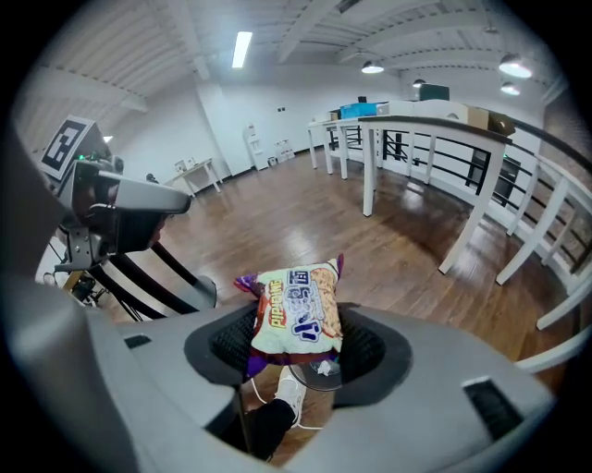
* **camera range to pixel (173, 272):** 44 inches.
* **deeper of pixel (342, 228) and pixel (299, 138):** Pixel (299, 138).
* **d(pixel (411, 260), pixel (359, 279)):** 14 inches.
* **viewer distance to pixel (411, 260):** 28 inches.
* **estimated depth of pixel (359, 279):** 29 inches.
